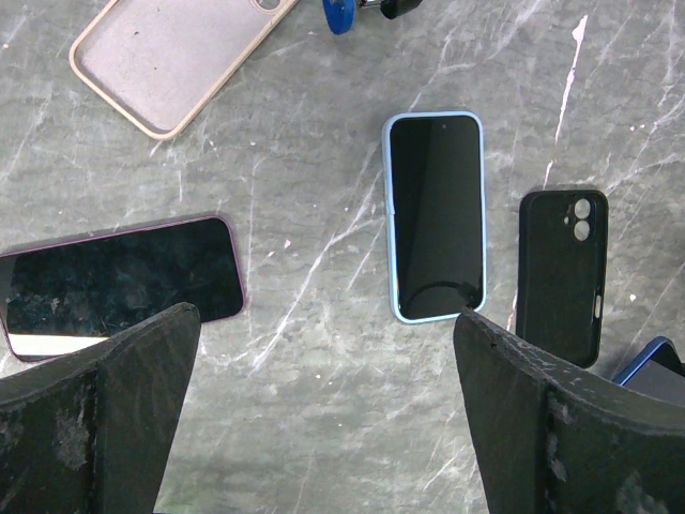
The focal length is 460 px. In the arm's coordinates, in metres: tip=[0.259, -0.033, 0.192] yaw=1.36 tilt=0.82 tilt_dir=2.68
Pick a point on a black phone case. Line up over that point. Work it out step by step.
Black phone case: pixel (560, 261)
Where the gripper would land: (268, 259)
Offset right in the image ≈ 0.237 m
Offset up in the image ≈ -0.004 m
Image right, in the arm's axes = (cos(yaw), sin(yaw)) = (cos(1.36), sin(1.36)) = (0.209, 0.978)
Image up, in the arm's axes = (-sin(yaw), cos(yaw)) = (-0.978, 0.209)
Move = offset right × image right + offset up × image up = 0.237 × (0.209, 0.978) + (-0.004) × (-0.978, 0.209) = (0.053, 0.231) m
Goal = tip + move = (0.259, -0.033) + (0.053, 0.231) = (0.312, 0.198) m
Distance to move = √(0.053² + 0.231²) = 0.237 m
Lined up already (within 0.02 m)? 0.237 ≥ 0.02, so no
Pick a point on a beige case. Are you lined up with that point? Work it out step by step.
Beige case: pixel (160, 50)
Where the gripper would land: (268, 259)
Offset right in the image ≈ -0.068 m
Offset up in the image ≈ 0.132 m
Image right, in the arm's axes = (cos(yaw), sin(yaw)) = (cos(1.36), sin(1.36)) = (0.209, 0.978)
Image up, in the arm's axes = (-sin(yaw), cos(yaw)) = (-0.978, 0.209)
Move = offset right × image right + offset up × image up = -0.068 × (0.209, 0.978) + 0.132 × (-0.978, 0.209) = (-0.143, -0.039) m
Goal = tip + move = (0.259, -0.033) + (-0.143, -0.039) = (0.116, -0.072) m
Distance to move = √((-0.143)² + (-0.039)²) = 0.148 m
Lined up (within 0.02 m)? 0.148 ≥ 0.02, so no
